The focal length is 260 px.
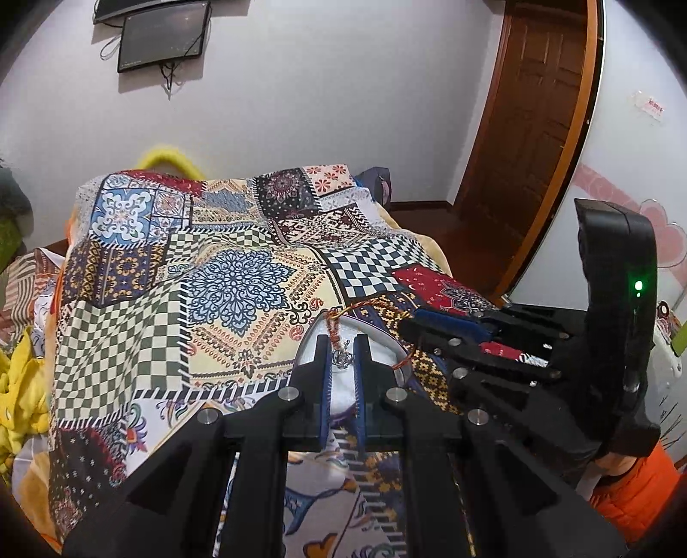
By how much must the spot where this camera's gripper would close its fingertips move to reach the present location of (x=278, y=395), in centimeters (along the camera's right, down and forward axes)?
(-2.1, 0.4, -5.3)

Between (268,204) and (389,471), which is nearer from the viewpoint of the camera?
(389,471)

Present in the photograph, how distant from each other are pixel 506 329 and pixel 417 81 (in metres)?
1.703

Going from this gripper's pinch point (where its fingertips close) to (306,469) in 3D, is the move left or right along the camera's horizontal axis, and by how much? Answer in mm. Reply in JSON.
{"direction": "left", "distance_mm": 28}

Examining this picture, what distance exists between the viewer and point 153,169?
3.046 ft

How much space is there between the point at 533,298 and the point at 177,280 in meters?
1.317

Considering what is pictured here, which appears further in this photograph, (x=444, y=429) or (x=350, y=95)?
(x=350, y=95)

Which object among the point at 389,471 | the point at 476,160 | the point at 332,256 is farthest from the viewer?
the point at 476,160

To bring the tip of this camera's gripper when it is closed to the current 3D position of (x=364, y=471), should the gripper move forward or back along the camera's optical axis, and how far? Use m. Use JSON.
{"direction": "forward", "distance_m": 0.034}

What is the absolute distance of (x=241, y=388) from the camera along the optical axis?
0.202 metres

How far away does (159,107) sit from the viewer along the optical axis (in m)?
0.778

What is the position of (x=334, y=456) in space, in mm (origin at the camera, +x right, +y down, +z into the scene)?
(-7, 142, 173)

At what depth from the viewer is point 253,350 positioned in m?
0.228

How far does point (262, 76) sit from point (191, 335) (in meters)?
1.240

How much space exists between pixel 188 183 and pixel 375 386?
0.698 meters

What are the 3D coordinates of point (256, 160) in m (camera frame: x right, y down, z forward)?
(-0.447, -0.596, 1.213)

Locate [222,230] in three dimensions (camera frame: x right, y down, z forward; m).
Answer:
(-0.229, -0.088, 0.456)

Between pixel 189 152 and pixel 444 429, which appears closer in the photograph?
pixel 444 429

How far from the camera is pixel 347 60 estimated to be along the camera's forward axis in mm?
1028

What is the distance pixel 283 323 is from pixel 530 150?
6.180ft

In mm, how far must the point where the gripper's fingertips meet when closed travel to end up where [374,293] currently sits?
192

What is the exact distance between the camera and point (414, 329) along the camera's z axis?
0.542 feet

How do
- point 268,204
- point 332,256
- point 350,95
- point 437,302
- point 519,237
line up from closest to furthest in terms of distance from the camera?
point 437,302 < point 332,256 < point 268,204 < point 350,95 < point 519,237

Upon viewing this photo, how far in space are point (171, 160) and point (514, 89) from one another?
217.0cm

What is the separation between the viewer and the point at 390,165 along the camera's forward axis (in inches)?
63.94

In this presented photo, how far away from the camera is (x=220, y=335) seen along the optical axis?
0.760ft

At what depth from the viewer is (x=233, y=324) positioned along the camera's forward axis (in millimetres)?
244
